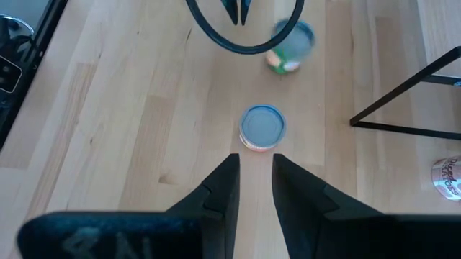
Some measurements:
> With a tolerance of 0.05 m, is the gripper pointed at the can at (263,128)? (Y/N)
N
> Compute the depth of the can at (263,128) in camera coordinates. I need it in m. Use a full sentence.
Along the camera's viewing axis, the can at (263,128) is 0.327 m out.
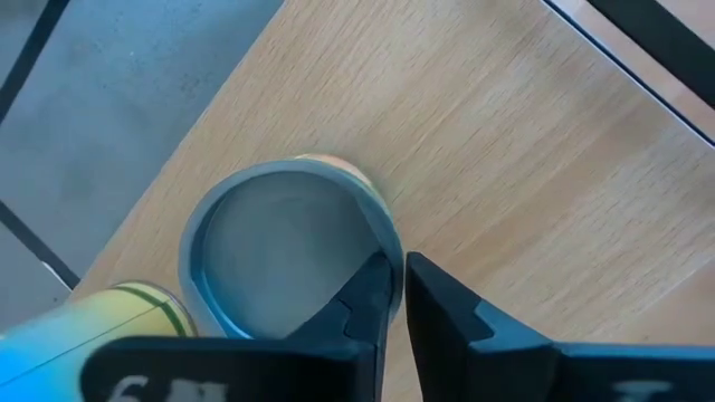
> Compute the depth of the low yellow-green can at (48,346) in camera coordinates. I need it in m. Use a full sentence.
Along the camera's viewing axis, the low yellow-green can at (48,346) is 0.125 m out.
